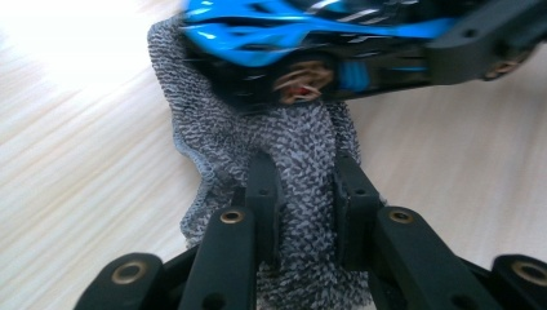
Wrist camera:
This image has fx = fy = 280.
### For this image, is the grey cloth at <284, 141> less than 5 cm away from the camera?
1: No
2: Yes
1

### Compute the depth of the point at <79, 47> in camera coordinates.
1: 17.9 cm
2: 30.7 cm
1

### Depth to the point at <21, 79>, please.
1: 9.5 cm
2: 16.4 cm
2

